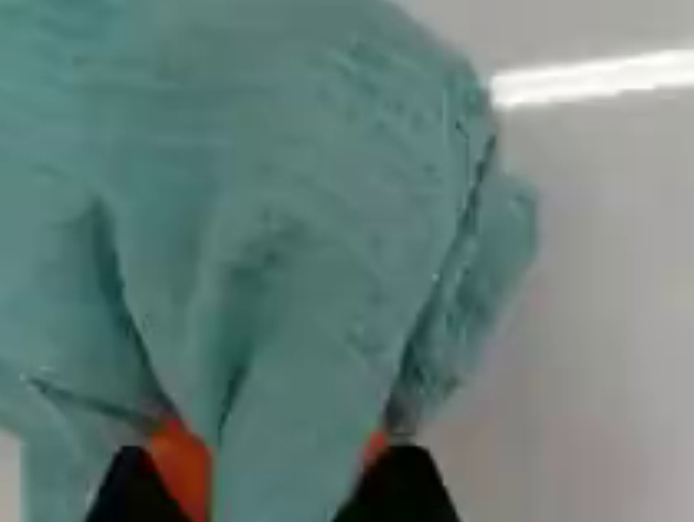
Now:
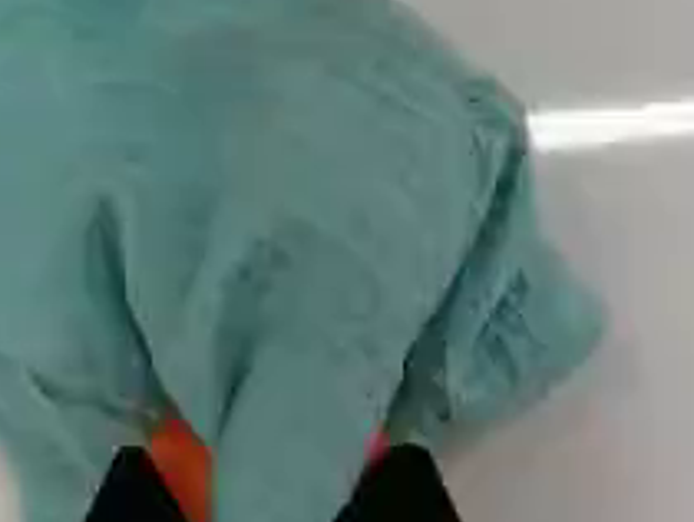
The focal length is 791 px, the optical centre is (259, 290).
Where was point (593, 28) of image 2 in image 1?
out of view
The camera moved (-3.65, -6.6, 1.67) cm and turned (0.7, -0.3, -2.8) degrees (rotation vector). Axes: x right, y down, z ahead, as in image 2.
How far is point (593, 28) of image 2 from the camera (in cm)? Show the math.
Same point in image 1: out of view, so can't triangulate
Depth ≈ 22.5 cm
